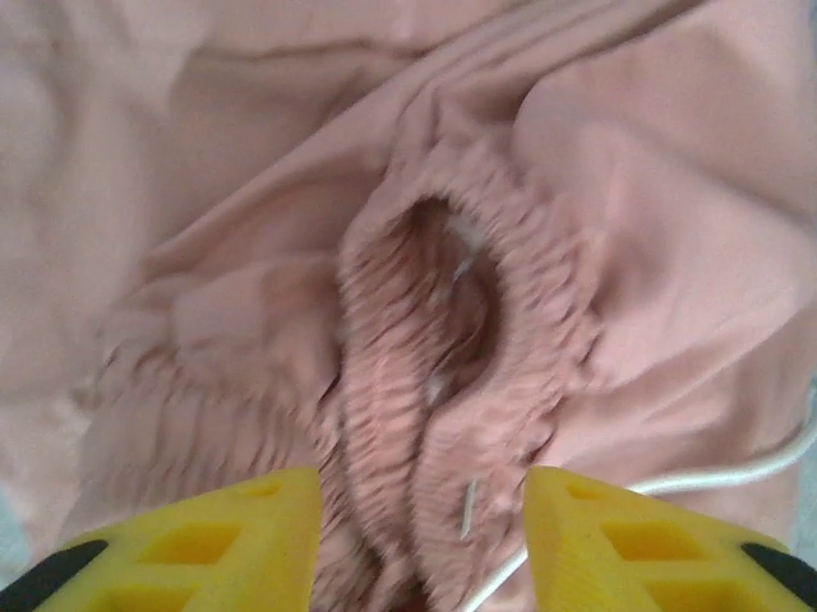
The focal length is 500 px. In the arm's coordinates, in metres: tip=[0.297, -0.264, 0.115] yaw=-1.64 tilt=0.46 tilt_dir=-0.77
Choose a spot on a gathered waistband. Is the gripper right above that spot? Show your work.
Gathered waistband: at (409, 370)
Where the gripper would land: (363, 410)
Error right in the picture ≈ 0.013 m
Error up in the picture ≈ 0.012 m
Picture right, in the arm's axes = (cos(yaw), sin(yaw)) = (cos(-1.64), sin(-1.64)) = (-0.069, -0.998)
Picture up, in the arm's axes = (-sin(yaw), cos(yaw)) = (0.998, -0.069)
Move = error right × picture right + error up × picture up = 0.013 × (-0.069, -0.998) + 0.012 × (0.998, -0.069) = (0.011, -0.014) m
Target = tip + move = (0.297, -0.264) + (0.011, -0.014) = (0.308, -0.278) m
Distance to move = √(0.011² + (-0.014)²) = 0.018 m
Lined up (within 0.02 m)? 0.018 < 0.02, so yes
